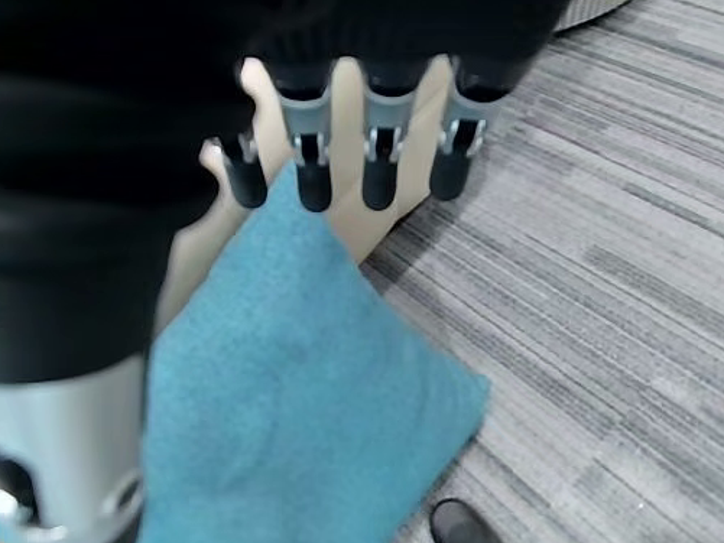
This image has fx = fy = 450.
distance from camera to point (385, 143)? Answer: 17.8 cm.
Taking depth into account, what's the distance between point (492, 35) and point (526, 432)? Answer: 60.1 cm.
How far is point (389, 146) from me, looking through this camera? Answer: 18.2 cm.
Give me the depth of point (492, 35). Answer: 8.0 cm.
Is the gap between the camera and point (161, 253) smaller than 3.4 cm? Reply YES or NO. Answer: NO.
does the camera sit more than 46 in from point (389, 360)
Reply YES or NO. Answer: NO.
